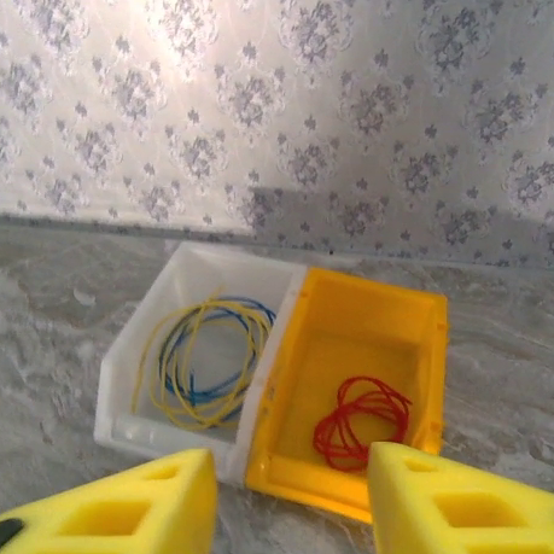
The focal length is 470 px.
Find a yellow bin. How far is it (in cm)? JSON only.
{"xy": [354, 326], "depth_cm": 43.3}
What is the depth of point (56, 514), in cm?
6.6
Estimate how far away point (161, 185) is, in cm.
53.1
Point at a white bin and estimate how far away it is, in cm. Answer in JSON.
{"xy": [198, 270], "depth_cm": 42.9}
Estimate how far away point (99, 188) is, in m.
0.545
